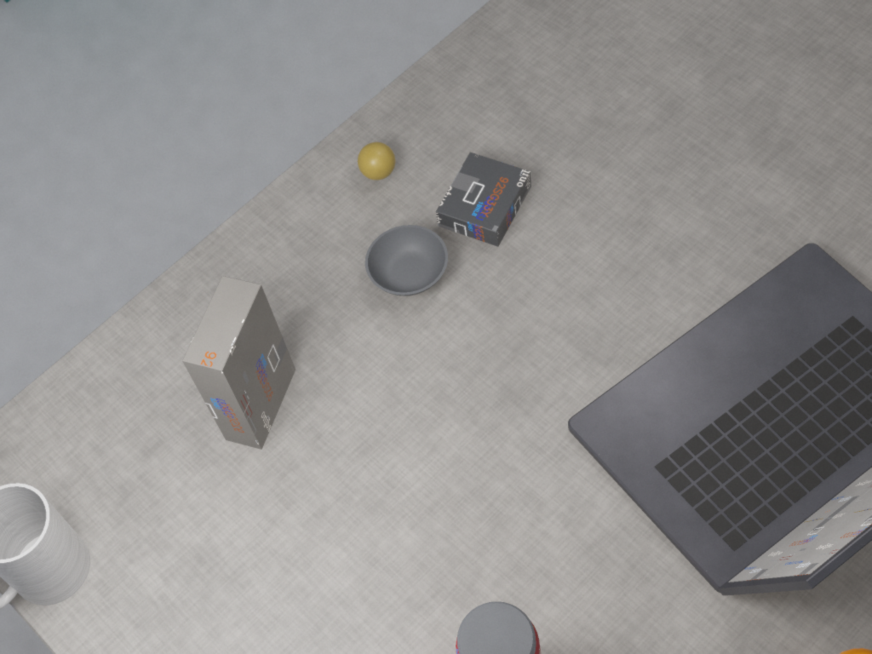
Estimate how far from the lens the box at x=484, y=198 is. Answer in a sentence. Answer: It's 1.47 m away.
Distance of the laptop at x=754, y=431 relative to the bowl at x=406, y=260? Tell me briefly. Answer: Somewhere around 0.41 m.
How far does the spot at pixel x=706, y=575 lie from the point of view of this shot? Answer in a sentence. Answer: The camera is 1.25 m from the spot at pixel x=706, y=575.
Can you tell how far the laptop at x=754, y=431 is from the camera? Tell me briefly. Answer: 1.31 m from the camera.
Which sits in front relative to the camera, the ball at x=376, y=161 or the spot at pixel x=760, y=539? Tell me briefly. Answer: Should be the spot at pixel x=760, y=539.
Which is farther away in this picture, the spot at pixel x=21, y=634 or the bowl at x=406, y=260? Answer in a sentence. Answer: That's the spot at pixel x=21, y=634.
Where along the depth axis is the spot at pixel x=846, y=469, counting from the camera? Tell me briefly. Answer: Depth: 1.28 m.
